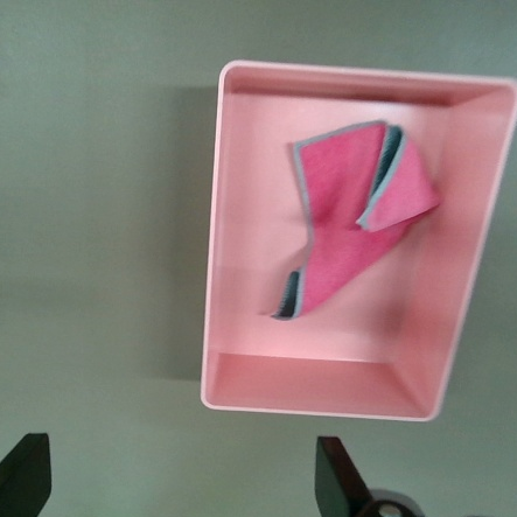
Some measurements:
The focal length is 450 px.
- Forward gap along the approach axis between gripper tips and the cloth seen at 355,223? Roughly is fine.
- 34 cm.
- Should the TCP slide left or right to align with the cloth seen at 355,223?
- Right.
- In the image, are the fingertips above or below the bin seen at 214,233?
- Below.
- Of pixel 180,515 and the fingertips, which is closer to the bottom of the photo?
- Pixel 180,515.
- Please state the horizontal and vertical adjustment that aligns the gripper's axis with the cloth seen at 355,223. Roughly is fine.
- Right by 16 cm, up by 8 cm.
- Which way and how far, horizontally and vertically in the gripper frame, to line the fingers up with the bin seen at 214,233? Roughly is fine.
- Right by 1 cm, up by 7 cm.
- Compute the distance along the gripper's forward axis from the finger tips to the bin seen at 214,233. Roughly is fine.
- 24 cm.
